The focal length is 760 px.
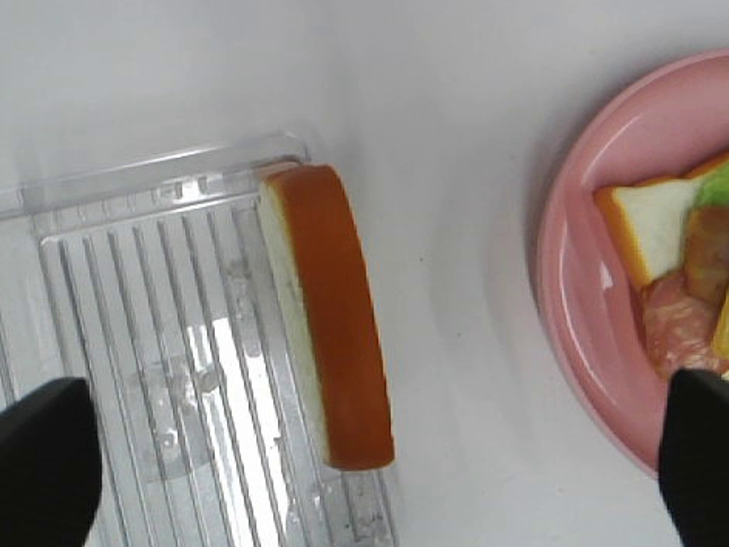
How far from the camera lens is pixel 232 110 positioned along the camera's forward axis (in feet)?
1.145

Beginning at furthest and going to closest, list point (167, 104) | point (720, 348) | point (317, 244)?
1. point (167, 104)
2. point (720, 348)
3. point (317, 244)

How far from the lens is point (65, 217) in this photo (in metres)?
0.344

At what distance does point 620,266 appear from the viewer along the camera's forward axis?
0.353 meters

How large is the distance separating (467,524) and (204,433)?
0.126 meters

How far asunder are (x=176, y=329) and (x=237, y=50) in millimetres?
131

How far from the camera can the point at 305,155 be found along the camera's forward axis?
0.351 m

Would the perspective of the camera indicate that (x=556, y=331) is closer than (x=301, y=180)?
No

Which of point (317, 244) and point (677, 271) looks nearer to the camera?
point (317, 244)

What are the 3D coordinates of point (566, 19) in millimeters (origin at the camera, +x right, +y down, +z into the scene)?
(97, -122, 359)

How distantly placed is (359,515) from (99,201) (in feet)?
0.601

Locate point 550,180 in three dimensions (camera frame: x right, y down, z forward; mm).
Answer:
(88, -44, 358)

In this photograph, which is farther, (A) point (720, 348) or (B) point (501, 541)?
(B) point (501, 541)

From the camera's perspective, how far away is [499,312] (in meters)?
0.357

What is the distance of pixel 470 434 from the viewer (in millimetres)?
356

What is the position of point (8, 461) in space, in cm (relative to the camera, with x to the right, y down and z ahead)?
(-4.3, 2.3, 9.5)

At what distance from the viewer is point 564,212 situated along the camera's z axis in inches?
13.44

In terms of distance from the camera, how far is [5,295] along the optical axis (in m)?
0.343

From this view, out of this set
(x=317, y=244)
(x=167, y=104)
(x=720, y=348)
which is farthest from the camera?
(x=167, y=104)

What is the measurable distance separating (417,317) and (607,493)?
0.120 meters

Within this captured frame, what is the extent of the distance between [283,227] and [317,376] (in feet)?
0.143

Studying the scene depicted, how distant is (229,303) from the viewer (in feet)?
1.144

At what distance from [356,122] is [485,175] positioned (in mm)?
66
